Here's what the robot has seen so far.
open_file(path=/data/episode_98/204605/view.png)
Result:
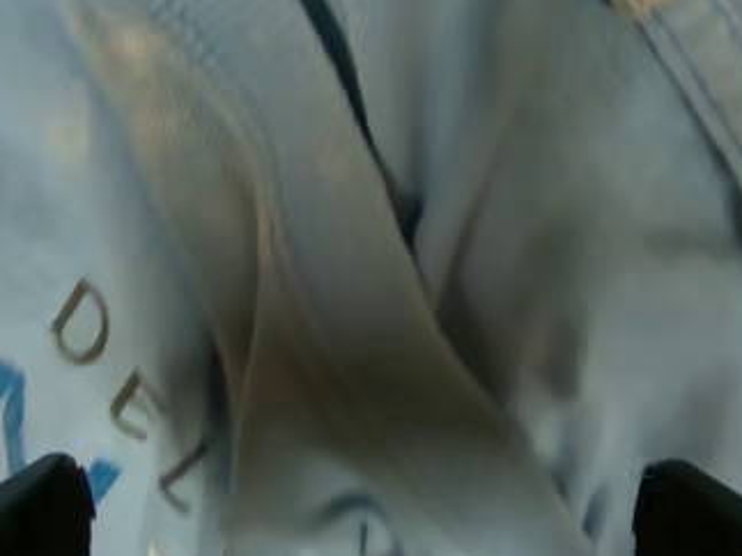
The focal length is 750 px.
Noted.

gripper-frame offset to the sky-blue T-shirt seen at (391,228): 5 millimetres to the right / 22 millimetres up / 34 millimetres forward
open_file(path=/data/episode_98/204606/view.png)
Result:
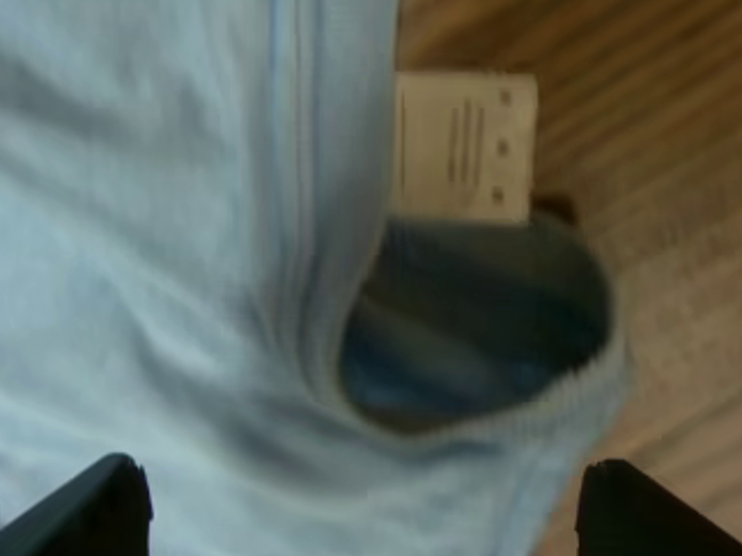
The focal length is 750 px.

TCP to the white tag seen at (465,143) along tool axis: 59 millimetres
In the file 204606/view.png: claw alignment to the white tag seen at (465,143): 19 millimetres to the right / 28 millimetres up
